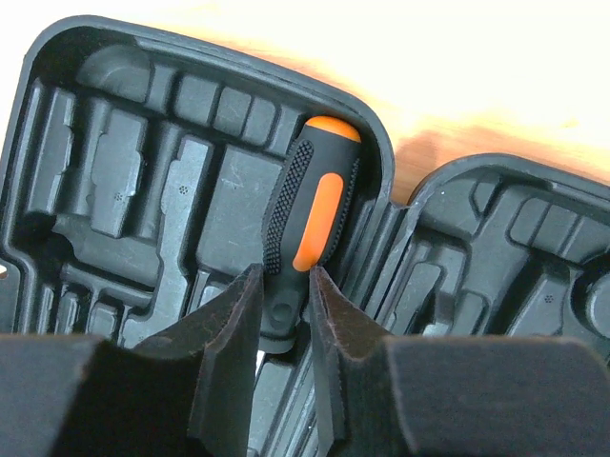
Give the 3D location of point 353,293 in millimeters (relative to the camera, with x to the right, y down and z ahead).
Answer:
(20, 27, 149)

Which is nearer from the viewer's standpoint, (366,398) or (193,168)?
(366,398)

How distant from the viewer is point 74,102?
0.147 metres

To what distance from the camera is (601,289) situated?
144 millimetres

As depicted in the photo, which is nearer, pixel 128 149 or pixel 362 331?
pixel 362 331

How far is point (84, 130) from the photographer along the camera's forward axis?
0.496 ft

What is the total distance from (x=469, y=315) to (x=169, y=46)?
164 mm

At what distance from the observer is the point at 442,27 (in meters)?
0.149

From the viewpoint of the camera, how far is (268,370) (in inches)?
6.29

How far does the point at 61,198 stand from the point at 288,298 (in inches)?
4.05

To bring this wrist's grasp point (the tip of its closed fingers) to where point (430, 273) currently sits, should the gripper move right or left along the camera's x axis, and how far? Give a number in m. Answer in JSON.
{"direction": "right", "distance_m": 0.061}

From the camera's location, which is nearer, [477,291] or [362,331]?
[362,331]

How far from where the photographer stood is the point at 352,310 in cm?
9.6

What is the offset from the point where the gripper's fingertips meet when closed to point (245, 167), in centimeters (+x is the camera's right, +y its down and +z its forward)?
(-1.7, -4.4, 0.2)

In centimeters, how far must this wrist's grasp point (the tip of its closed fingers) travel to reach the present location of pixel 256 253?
1.8

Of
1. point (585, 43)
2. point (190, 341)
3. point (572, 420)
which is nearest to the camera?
point (572, 420)

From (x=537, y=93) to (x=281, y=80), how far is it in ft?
0.350

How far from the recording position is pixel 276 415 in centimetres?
16.6

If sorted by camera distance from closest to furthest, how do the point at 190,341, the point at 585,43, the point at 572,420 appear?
1. the point at 572,420
2. the point at 190,341
3. the point at 585,43

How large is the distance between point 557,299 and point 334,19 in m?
0.149

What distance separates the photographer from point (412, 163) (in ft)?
0.533

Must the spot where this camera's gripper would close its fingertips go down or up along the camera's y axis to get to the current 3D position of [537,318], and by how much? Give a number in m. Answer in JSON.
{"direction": "down", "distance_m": 0.020}

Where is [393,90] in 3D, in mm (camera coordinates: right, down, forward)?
(38, -57, 156)

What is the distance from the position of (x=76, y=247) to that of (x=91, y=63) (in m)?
0.078

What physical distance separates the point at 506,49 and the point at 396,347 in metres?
0.160

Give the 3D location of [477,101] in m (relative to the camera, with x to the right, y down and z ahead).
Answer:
(0.074, -0.052, 0.155)

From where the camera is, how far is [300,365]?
6.19 inches
